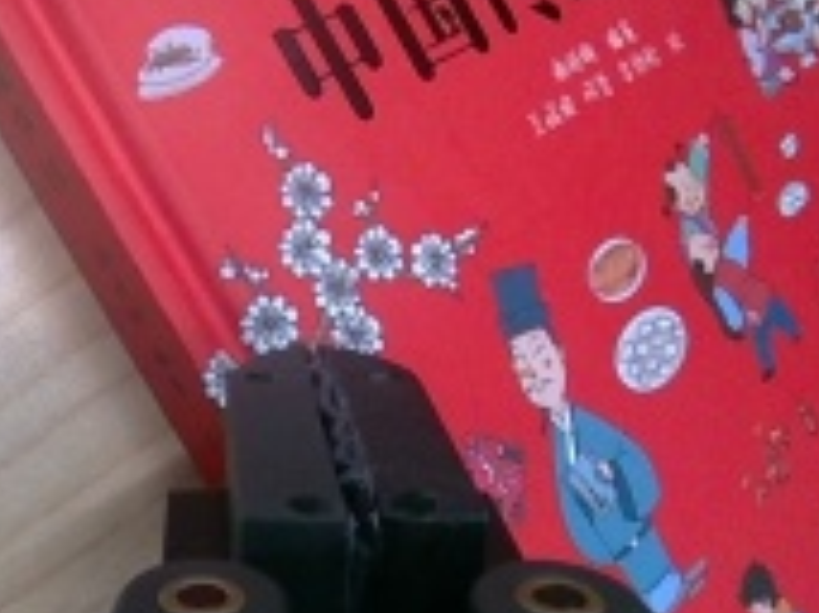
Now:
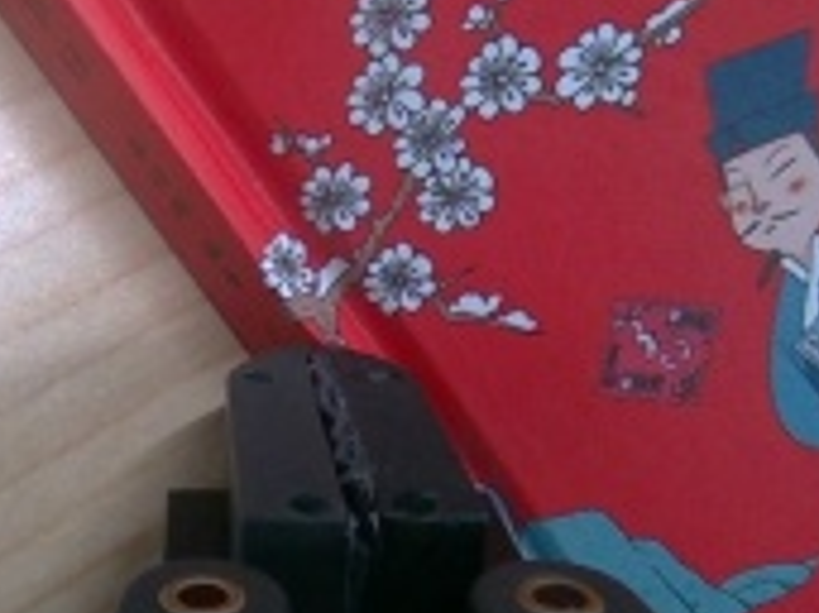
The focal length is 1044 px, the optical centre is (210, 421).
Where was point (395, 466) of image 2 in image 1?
on the gripper
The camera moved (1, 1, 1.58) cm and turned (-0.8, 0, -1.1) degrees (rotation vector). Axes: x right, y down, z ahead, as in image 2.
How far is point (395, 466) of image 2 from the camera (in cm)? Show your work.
Same point in image 1: it moves with the camera, so can't triangulate
Depth: about 7.9 cm
